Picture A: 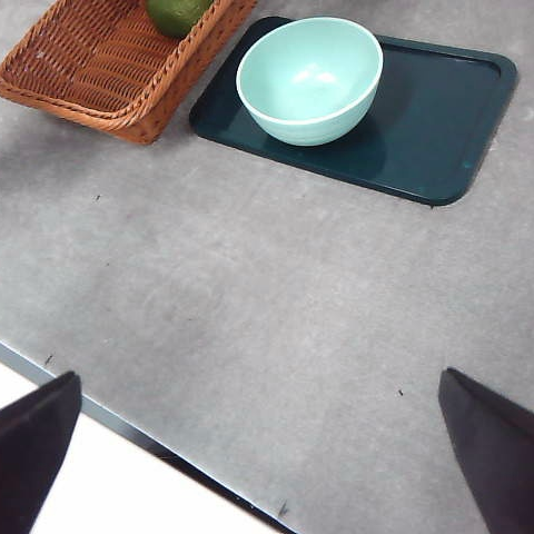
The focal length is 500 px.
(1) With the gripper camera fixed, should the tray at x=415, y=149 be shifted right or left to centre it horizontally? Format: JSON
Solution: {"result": "left"}
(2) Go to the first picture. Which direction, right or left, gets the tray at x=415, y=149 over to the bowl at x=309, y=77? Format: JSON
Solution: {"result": "left"}
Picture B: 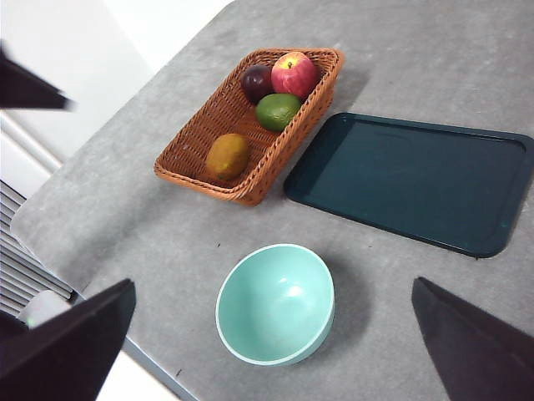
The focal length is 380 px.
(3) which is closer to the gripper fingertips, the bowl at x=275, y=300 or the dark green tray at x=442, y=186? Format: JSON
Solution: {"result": "bowl"}
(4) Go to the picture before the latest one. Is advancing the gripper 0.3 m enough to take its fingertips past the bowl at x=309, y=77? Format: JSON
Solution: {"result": false}
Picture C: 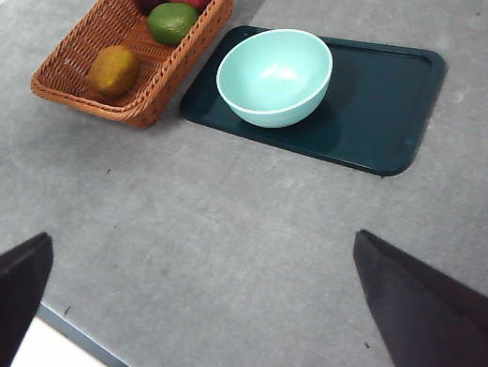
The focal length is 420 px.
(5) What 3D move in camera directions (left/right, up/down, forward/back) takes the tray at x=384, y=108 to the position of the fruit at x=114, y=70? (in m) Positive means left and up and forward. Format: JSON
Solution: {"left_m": 0.298, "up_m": 0.055, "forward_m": 0.094}
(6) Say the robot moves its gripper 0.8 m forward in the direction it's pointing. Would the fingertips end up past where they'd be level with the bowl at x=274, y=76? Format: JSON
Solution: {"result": true}
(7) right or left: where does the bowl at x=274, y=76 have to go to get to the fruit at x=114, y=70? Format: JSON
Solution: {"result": "left"}
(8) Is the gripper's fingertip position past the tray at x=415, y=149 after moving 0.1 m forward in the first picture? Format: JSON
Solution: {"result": false}
